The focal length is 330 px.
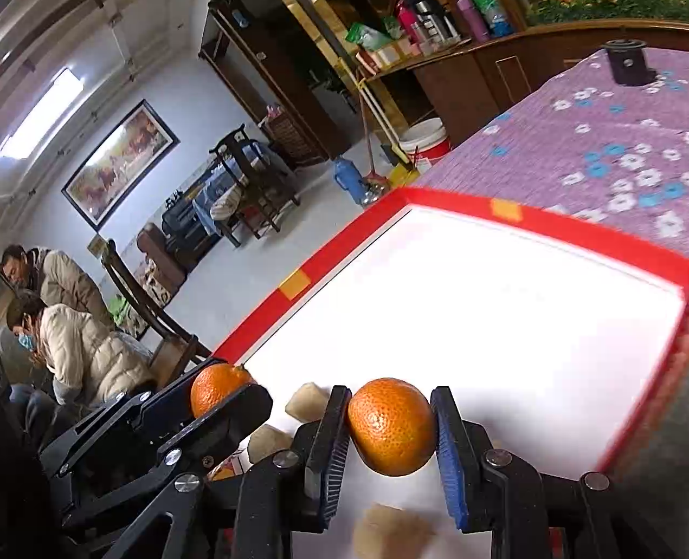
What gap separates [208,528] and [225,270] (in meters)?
3.40

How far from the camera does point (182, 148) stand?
438.3cm

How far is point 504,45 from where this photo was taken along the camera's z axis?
102.8cm

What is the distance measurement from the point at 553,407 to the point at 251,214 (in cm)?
345.0

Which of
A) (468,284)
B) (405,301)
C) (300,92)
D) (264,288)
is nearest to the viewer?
(468,284)

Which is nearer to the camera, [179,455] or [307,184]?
[179,455]

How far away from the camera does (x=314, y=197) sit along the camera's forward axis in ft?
10.24

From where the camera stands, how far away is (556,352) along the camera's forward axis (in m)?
0.14

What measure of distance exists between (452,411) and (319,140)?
3929 mm

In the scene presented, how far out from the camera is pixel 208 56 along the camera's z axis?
3846 mm

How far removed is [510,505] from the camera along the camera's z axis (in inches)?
2.16

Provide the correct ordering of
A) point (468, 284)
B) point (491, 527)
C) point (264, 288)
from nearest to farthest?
point (491, 527), point (468, 284), point (264, 288)

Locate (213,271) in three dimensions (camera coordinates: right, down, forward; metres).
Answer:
(-1.459, -0.115, 3.528)

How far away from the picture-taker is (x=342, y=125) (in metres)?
4.05

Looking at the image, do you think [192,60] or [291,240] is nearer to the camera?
[291,240]

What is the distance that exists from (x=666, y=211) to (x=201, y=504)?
28.5 centimetres

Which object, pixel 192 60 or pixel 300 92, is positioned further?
pixel 192 60

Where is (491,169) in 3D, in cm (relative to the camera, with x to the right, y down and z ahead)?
(14.2, -11.3, 29.5)

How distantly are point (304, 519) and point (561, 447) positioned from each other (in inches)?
4.37

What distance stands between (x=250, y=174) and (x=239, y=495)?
10.166 ft

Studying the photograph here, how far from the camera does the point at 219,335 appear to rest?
2.33 meters

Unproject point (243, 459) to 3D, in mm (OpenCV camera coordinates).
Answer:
(-75, 123, 203)

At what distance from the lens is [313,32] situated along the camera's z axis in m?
1.86
